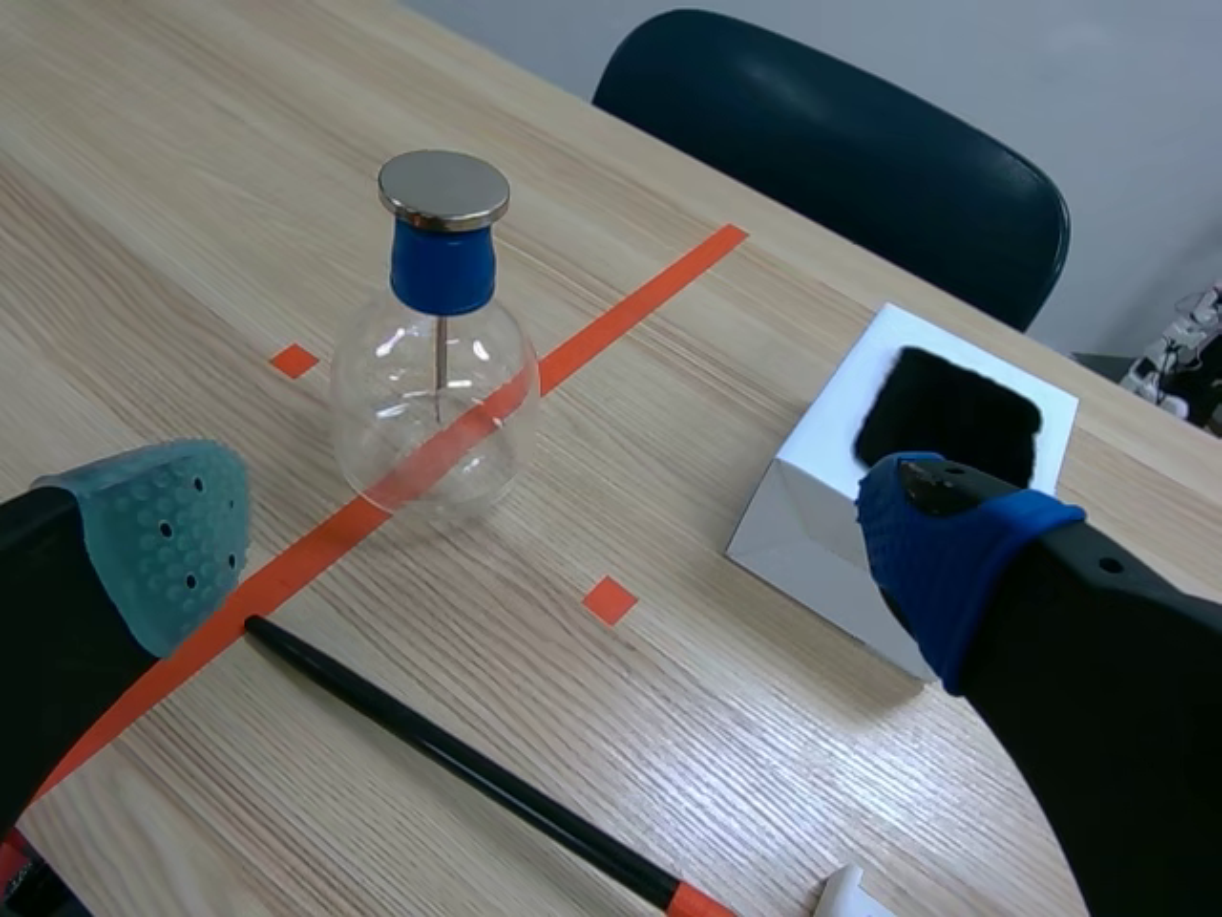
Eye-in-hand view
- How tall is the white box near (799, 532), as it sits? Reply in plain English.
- In this pose, the height of the white box near (799, 532) is 3.3 in.
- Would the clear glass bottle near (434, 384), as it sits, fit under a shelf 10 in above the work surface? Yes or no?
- yes
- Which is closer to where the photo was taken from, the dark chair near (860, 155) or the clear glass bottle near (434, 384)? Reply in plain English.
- Between the dark chair near (860, 155) and the clear glass bottle near (434, 384), the one closer to the camera is the clear glass bottle.
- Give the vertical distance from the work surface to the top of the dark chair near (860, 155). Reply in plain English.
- Measured up from the work surface, the highest point of the dark chair near (860, 155) is at 2.6 in.
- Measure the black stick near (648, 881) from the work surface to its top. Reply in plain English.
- The black stick near (648, 881) stands 1.1 in high.
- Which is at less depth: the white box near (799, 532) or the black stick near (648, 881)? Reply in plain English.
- Between the white box near (799, 532) and the black stick near (648, 881), the one closer to the camera is the black stick.
